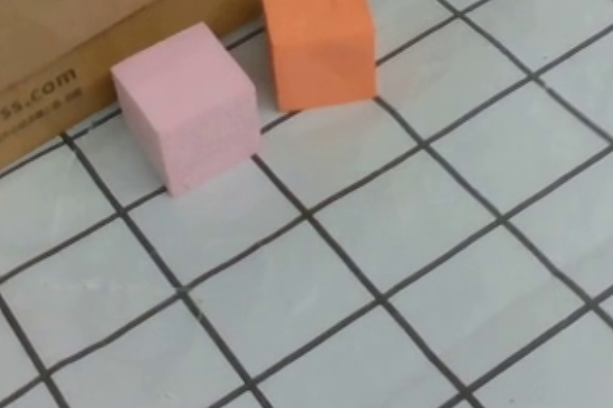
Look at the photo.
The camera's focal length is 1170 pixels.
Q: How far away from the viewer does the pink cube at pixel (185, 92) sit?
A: Around 37.7 centimetres.
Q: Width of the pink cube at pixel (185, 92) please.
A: My estimate is 4.5 centimetres.
